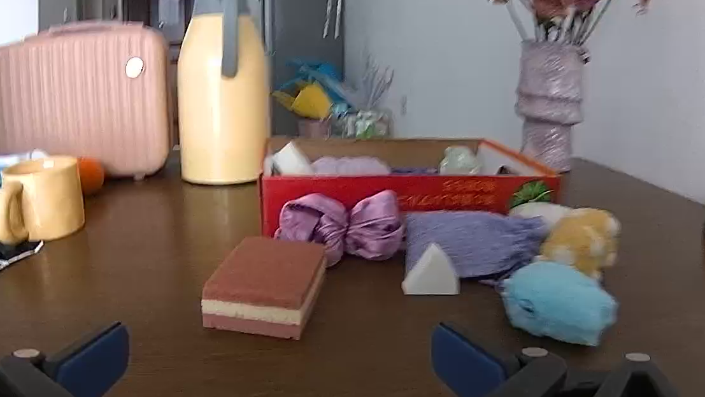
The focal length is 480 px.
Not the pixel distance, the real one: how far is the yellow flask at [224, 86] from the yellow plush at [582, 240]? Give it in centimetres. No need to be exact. around 48 cm
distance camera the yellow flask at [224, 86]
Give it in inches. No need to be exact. around 25 in
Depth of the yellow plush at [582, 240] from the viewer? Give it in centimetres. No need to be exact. around 33 cm
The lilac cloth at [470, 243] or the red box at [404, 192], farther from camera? the red box
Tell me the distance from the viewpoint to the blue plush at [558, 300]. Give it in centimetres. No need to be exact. around 27 cm
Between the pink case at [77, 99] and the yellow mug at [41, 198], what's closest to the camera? the yellow mug
